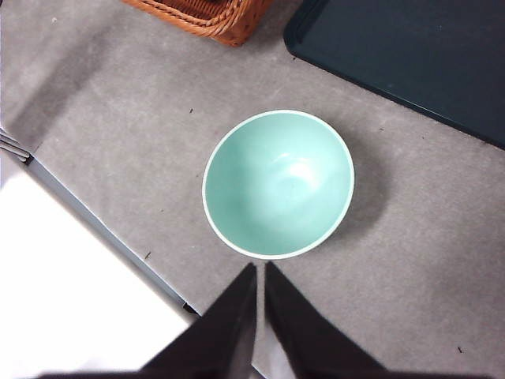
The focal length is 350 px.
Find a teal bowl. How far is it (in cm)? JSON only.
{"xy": [278, 183], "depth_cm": 32.9}
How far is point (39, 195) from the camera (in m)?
0.421
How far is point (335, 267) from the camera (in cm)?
29.5
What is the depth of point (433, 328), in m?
0.259
